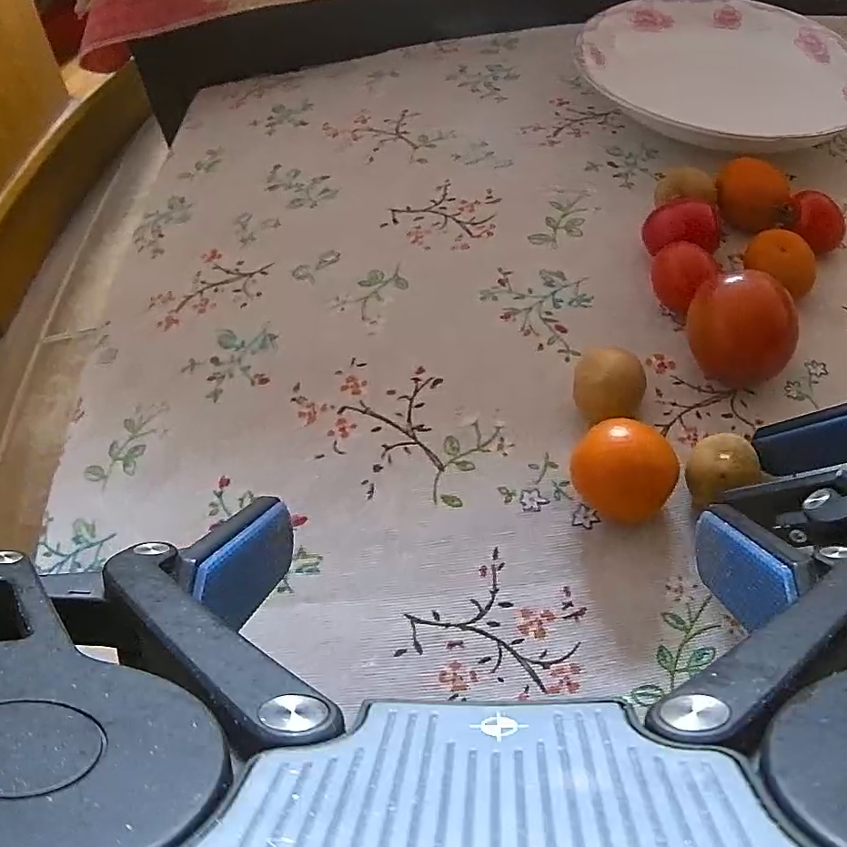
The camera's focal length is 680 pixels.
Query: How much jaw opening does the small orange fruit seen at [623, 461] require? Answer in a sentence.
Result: My estimate is 3.3 centimetres.
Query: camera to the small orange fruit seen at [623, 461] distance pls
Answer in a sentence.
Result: That's 20.2 centimetres.
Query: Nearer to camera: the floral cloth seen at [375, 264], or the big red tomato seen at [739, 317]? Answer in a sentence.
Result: The big red tomato is nearer the lens.
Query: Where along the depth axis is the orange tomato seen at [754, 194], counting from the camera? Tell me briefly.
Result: Maybe 28.7 centimetres.
